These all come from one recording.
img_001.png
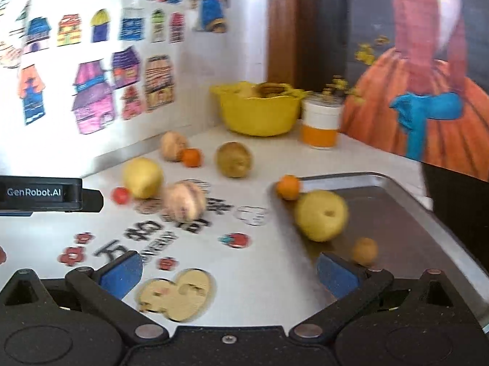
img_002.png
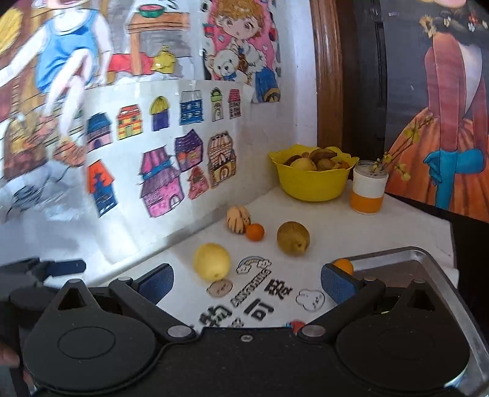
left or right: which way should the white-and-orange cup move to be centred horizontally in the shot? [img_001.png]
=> left
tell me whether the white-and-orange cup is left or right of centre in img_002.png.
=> right
